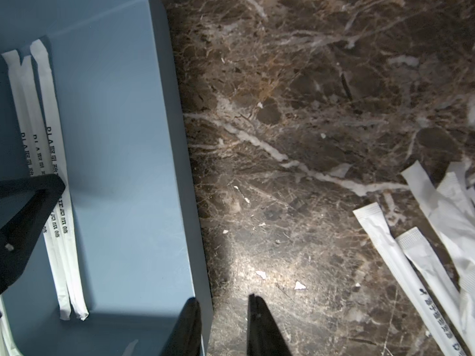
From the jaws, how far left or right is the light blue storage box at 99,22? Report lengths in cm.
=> Left: 9.9 cm
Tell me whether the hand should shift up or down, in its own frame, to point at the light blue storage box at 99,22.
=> Up
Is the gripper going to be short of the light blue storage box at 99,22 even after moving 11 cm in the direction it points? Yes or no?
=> Yes
